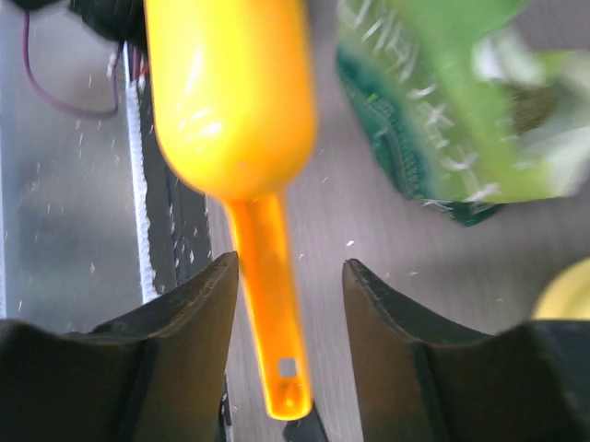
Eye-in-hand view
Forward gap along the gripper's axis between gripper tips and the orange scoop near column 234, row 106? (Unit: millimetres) 16
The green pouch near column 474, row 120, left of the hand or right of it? right
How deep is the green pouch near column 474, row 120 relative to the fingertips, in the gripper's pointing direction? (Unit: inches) 2.5
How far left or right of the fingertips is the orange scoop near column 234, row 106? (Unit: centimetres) left: 1.6
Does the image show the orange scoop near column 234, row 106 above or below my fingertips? above
